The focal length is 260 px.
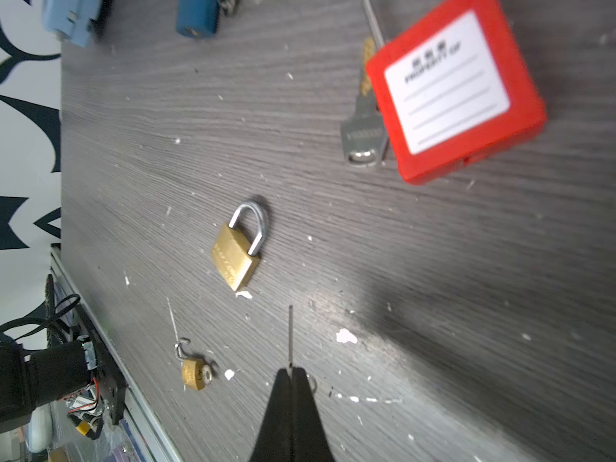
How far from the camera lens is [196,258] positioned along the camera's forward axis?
202mm

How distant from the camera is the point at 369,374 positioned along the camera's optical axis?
0.123m

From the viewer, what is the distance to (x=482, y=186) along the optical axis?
0.096m

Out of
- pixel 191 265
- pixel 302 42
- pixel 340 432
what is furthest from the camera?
pixel 191 265

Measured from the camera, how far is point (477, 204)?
97 mm

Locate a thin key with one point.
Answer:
[289, 335]

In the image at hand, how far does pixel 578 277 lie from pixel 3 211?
748 millimetres

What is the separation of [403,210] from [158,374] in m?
0.275

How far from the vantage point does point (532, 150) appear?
8.8 cm

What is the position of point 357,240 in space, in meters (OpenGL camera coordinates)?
(0.023, -0.005, -0.124)

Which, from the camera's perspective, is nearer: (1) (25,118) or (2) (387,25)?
(2) (387,25)

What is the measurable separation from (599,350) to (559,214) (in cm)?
3.9

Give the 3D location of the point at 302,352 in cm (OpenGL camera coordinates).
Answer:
(-0.4, -6.4, -14.5)

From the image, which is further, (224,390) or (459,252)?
(224,390)

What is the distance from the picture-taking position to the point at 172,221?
22.2 cm

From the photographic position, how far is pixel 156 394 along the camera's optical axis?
0.254m

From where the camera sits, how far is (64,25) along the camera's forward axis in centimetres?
26.7

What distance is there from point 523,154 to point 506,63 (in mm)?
29
